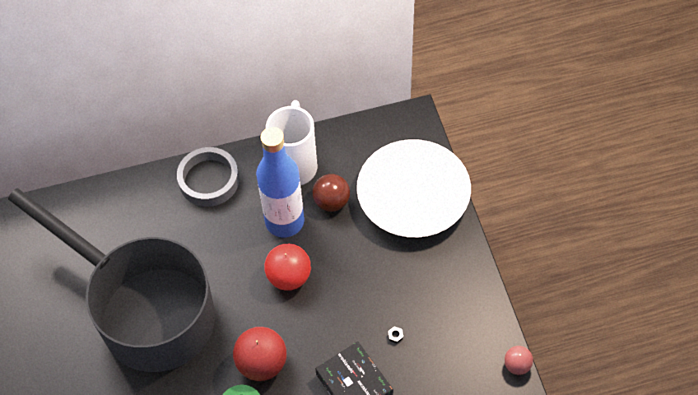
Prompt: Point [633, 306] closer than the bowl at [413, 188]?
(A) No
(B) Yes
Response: (A)

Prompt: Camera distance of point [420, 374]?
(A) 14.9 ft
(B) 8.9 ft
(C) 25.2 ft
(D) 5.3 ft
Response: (D)

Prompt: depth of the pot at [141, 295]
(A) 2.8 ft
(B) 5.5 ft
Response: (B)

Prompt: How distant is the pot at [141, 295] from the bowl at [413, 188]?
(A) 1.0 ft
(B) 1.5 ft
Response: (B)

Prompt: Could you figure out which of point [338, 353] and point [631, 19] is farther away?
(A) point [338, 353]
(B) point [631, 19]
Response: (B)

